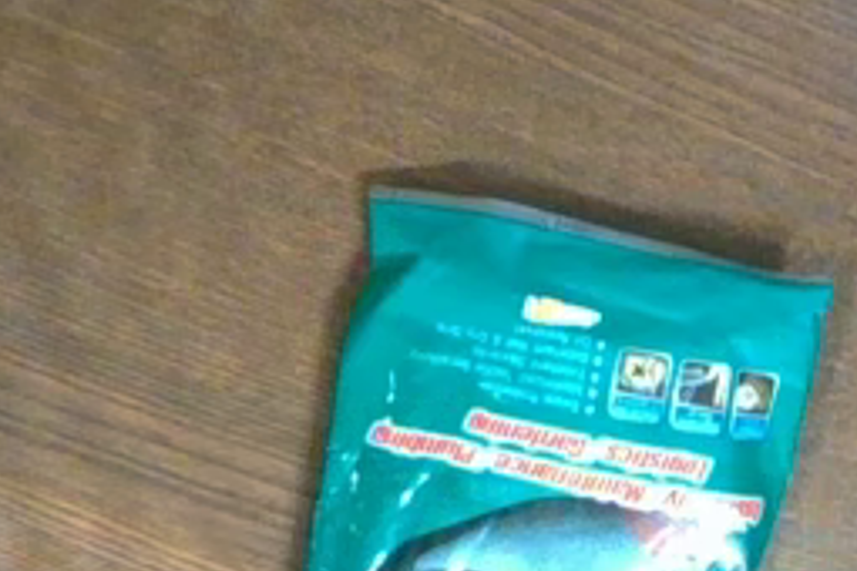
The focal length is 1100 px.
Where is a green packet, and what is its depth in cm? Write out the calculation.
Position in the image: (579, 361)
Edges: (329, 459), (764, 542)
Apparent size = sqrt((764 - 329)**2 + (542 - 459)**2) = 443 px
Real size ~ 12.8 cm
Depth = focal length * real size / apparent size = 1100 * 12.8 / 443 = 31.8 cm
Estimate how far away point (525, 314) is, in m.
0.315
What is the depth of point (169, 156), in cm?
33.6
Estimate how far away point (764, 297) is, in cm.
32.0
